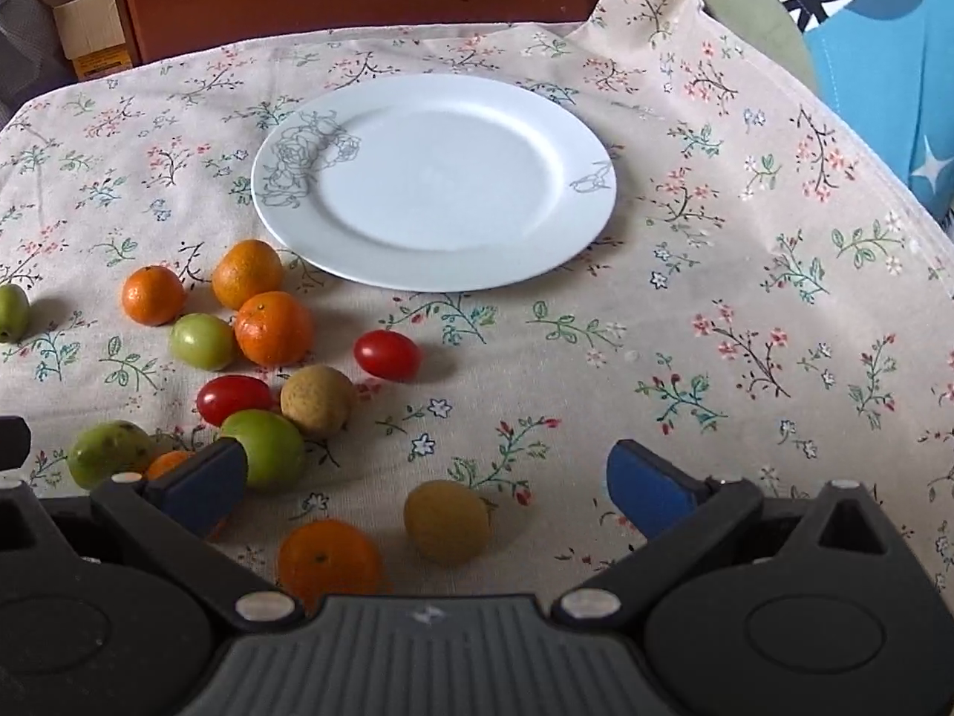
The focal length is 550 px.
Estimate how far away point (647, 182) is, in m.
0.320
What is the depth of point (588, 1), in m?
0.415
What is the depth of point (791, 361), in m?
0.232
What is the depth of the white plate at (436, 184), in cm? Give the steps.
Actual size ≈ 20.1 cm
Edge pixels: (252, 183), (615, 183)
Apparent size = 615 - 252 = 363 px
Depth = focal length × actual size / apparent size = 550 × 20.1 / 363 = 30.5 cm
